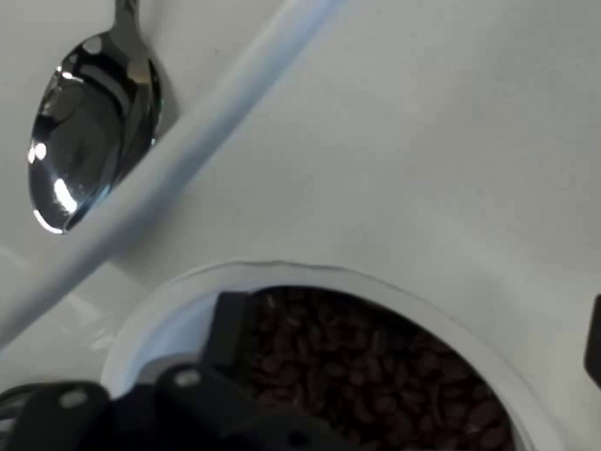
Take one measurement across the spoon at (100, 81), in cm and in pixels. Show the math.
Physical span ≈ 4.1 cm
Opposite edges: (62, 60), (164, 116)
Apparent span = √((164 − 62)² + (116 − 60)²) = 116 px
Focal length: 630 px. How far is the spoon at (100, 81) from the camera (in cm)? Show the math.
Depth = focal length × physical span ÷ apparent span = 630 × 4.1 ÷ 116 = 22.3 cm
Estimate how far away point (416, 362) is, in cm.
20.3
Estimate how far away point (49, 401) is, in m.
0.105
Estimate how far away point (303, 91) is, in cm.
21.1
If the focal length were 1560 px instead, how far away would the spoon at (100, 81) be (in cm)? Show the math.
Depth = focal length × physical span ÷ apparent span = 1560 × 4.1 ÷ 116 = 55.1 cm
